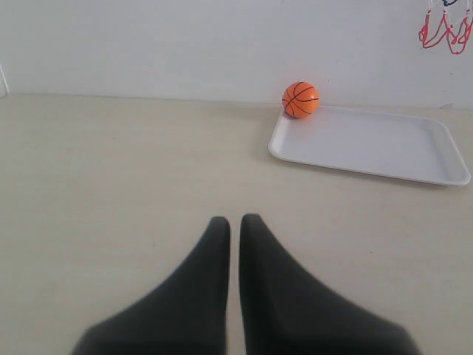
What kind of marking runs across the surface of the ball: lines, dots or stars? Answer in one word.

Lines

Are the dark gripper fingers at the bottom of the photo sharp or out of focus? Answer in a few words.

Out of focus

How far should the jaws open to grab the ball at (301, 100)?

Side to side, the width of the ball at (301, 100) is about 59 millimetres.

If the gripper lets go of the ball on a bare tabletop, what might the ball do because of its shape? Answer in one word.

Roll

